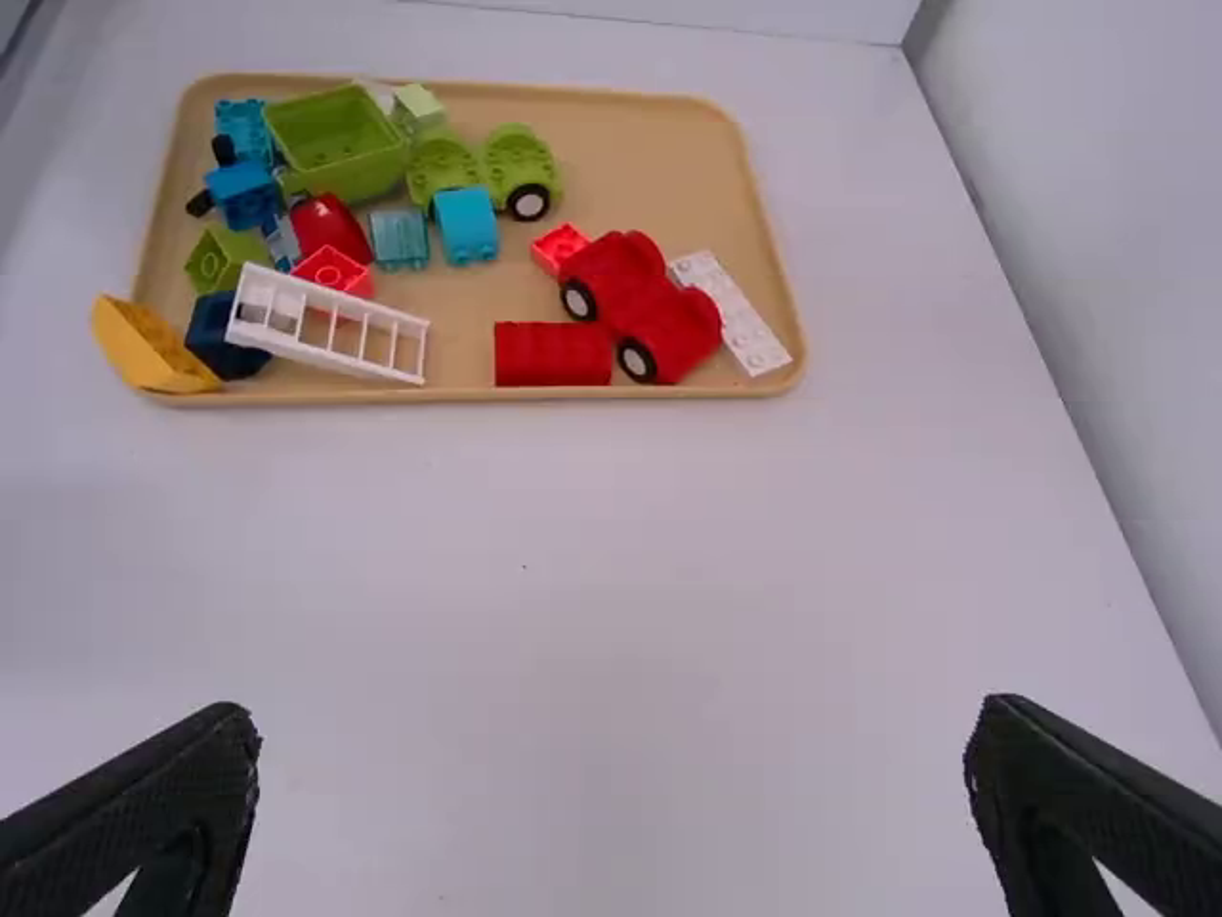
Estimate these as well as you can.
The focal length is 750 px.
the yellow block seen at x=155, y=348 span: 6.3 cm
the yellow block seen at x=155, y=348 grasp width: 3.4 cm
